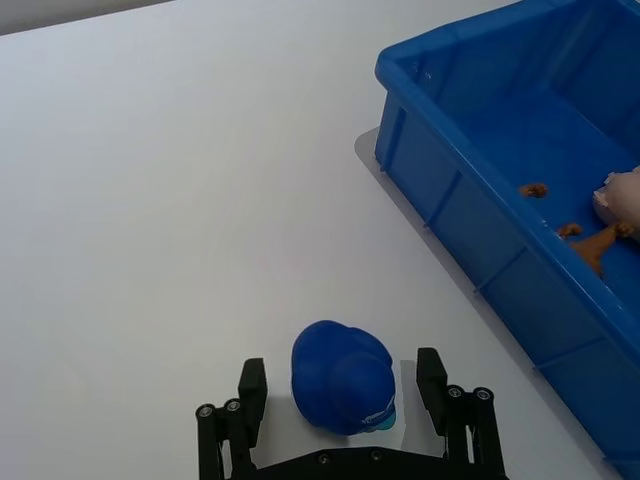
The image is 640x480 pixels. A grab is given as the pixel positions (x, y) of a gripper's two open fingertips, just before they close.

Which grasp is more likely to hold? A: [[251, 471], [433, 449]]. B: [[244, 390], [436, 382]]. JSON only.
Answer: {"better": "B", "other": "slips"}

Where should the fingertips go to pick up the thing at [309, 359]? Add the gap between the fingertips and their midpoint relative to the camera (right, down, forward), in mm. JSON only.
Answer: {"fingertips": [[279, 321], [416, 439]], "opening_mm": 77, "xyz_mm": [10, 63, 173]}

